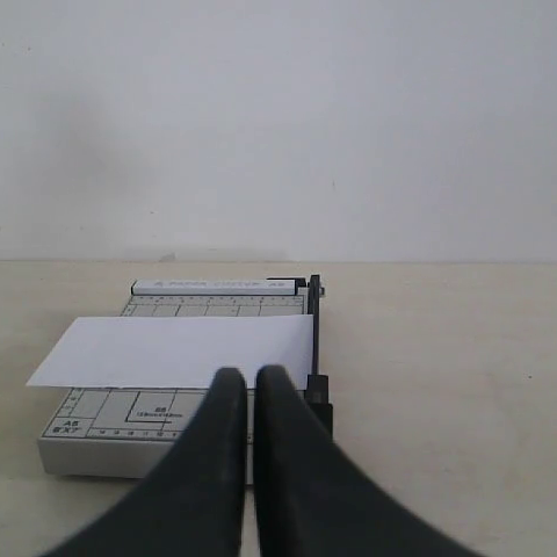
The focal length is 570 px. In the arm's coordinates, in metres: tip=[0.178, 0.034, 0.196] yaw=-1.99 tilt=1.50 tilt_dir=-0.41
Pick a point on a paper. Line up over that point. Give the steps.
Paper: at (152, 353)
Where the gripper would land: below the image
Offset right in the image ~ -0.092 m
Offset up in the image ~ 0.300 m
Image right, in the arm's axes = (cos(yaw), sin(yaw)) = (cos(-1.99), sin(-1.99)) = (-0.407, -0.913)
Image up, in the arm's axes = (-sin(yaw), cos(yaw)) = (0.913, -0.407)
Move = offset right * image right + offset up * image up = -0.092 * (-0.407, -0.913) + 0.300 * (0.913, -0.407) = (0.311, -0.038) m
Goal = tip + move = (0.178, 0.034) + (0.311, -0.038) = (0.489, -0.004) m
Distance to move = sqrt(0.311**2 + (-0.038)**2) = 0.313 m
Lined up before the move (within 0.02 m)? 0.313 >= 0.02, so no
